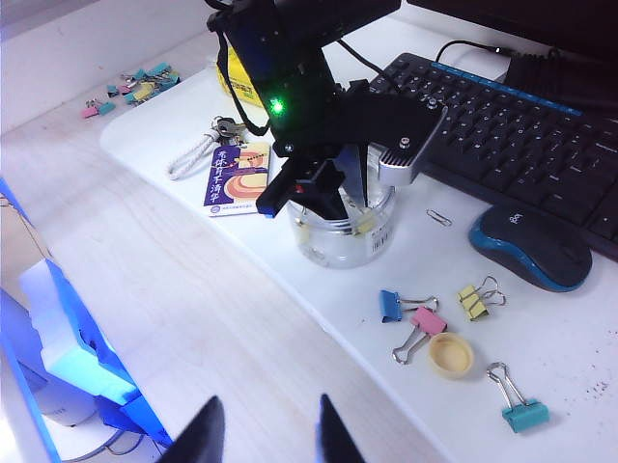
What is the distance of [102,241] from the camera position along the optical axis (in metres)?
0.551

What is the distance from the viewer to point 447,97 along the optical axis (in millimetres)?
500

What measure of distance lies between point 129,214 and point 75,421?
81.5cm

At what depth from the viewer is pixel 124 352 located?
447 millimetres

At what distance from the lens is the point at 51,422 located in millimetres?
1144

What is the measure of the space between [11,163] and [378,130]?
650mm

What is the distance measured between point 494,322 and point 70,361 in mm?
693

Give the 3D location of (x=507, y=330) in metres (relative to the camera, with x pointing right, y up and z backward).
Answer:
(0.152, -0.079, -0.347)

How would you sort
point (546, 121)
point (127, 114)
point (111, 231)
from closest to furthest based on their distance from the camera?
1. point (546, 121)
2. point (111, 231)
3. point (127, 114)

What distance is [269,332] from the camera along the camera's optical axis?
0.440 m

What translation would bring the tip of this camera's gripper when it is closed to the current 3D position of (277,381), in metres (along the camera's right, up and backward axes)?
(-0.025, -0.103, -0.310)

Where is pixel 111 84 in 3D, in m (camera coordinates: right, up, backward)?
(-0.363, 0.261, -0.788)

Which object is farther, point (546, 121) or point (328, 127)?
point (546, 121)

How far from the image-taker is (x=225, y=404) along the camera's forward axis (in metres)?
0.399

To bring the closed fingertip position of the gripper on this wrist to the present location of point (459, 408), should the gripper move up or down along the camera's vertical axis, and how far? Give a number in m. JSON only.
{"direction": "down", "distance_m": 0.091}

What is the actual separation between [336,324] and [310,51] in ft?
0.709

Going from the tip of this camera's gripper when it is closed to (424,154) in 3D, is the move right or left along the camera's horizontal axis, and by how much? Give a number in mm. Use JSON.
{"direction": "right", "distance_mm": 78}

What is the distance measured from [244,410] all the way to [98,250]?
0.286m

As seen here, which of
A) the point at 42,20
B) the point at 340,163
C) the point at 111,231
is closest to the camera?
the point at 340,163

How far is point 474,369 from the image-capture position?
1.087 feet

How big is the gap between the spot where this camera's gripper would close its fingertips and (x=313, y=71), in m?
0.232

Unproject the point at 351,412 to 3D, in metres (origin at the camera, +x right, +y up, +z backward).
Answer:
(0.032, -0.157, -0.380)

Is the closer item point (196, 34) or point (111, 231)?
point (111, 231)

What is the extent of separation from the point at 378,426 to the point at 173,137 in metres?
0.424

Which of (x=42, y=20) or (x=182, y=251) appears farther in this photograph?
(x=42, y=20)

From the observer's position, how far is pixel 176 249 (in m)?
0.527

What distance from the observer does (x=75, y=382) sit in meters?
0.775
